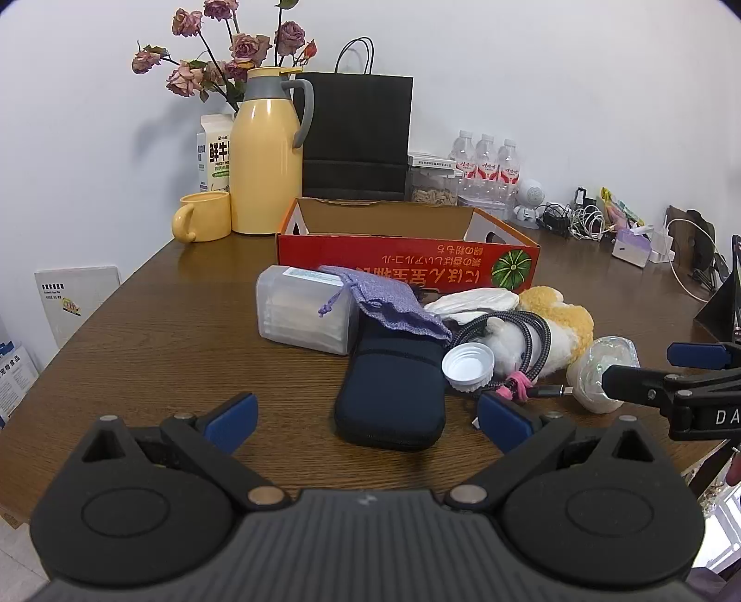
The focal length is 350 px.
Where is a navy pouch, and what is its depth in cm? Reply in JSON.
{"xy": [389, 404], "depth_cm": 21.8}
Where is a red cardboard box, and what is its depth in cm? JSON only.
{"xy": [443, 249], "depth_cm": 39.3}
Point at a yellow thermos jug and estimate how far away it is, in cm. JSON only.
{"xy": [266, 139], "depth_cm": 52.5}
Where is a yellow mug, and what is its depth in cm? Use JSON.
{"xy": [204, 216], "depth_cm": 54.6}
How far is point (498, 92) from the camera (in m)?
0.733
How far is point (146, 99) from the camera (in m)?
0.644
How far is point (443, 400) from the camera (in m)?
0.233
